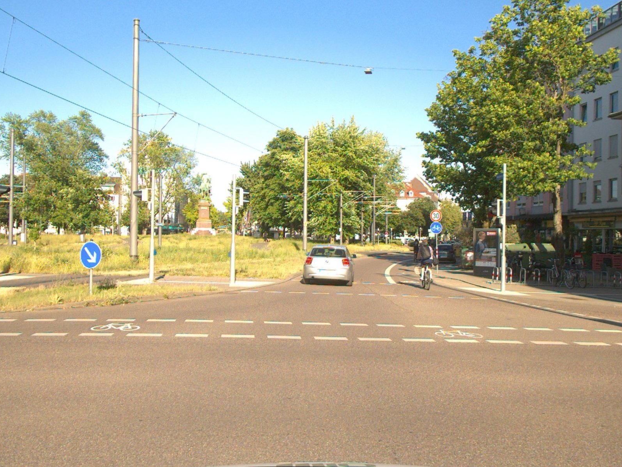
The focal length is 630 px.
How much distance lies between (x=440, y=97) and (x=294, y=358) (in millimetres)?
37940

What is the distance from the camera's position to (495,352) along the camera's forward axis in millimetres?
8881

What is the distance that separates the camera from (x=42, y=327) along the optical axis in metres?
10.1

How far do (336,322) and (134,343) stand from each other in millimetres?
4167

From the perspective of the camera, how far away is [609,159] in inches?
1812

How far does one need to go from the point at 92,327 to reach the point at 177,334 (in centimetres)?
160

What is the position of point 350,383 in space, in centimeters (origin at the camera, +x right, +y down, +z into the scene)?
(41, 149, 661)

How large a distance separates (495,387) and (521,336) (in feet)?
14.4

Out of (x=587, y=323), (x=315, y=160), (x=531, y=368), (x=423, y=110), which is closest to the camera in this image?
(x=531, y=368)

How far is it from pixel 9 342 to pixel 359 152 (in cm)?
7194

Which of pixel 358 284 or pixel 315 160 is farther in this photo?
pixel 315 160

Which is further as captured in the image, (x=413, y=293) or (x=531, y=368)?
(x=413, y=293)

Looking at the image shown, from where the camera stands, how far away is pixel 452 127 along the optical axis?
43418 millimetres

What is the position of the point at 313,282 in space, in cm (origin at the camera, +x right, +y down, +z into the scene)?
(10, 176, 2382)

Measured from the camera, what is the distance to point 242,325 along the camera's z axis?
35.4 feet

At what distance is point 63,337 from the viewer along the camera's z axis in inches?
356

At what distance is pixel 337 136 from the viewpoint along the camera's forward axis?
262ft

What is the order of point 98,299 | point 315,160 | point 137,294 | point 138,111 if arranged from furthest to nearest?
point 315,160, point 138,111, point 137,294, point 98,299

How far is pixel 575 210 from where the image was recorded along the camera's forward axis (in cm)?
4837

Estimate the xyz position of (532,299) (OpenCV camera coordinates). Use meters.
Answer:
(6.97, 1.97, 19.97)

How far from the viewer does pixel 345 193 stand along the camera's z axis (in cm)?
7932

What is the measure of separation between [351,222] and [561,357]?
71000 millimetres

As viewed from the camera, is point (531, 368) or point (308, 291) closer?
point (531, 368)
